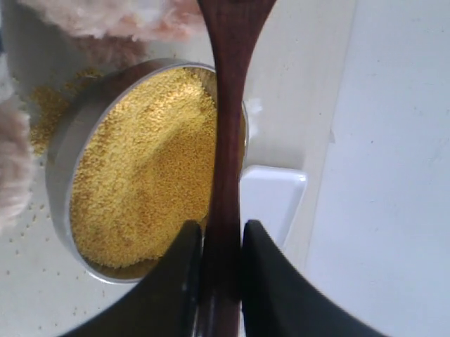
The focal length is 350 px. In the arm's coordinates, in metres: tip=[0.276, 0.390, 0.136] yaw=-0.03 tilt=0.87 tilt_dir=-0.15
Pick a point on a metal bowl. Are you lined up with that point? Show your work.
Metal bowl: at (60, 161)
Going straight down, the gripper lands at: (56, 150)
Offset right in the picture ≈ -0.009 m
Offset up in the picture ≈ 0.004 m
Picture right, in the arm's axes = (cos(yaw), sin(yaw)) = (cos(-0.03), sin(-0.03)) = (1.000, -0.030)
Picture up, in the arm's axes = (-sin(yaw), cos(yaw)) = (0.030, 1.000)
Move = offset right × picture right + offset up × picture up = -0.009 × (1.000, -0.030) + 0.004 × (0.030, 1.000) = (-0.009, 0.004) m
Target = tip + move = (0.276, 0.390) + (-0.009, 0.004) = (0.267, 0.394) m
Distance to move = √((-0.009)² + 0.004²) = 0.010 m
Lined up (within 0.02 m)? 0.010 < 0.02, so yes
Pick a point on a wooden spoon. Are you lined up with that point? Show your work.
Wooden spoon: at (226, 140)
Going straight down, the gripper lands at: (56, 150)
Offset right in the picture ≈ 0.000 m
Offset up in the picture ≈ 0.040 m
Picture right, in the arm's axes = (cos(yaw), sin(yaw)) = (cos(-0.03), sin(-0.03)) = (1.000, -0.030)
Picture up, in the arm's axes = (-sin(yaw), cos(yaw)) = (0.030, 1.000)
Move = offset right × picture right + offset up × picture up = 0.000 × (1.000, -0.030) + 0.040 × (0.030, 1.000) = (0.001, 0.040) m
Target = tip + move = (0.276, 0.390) + (0.001, 0.040) = (0.277, 0.430) m
Distance to move = √(0.001² + 0.040²) = 0.040 m
Lined up (within 0.02 m)? 0.040 ≥ 0.02, so no
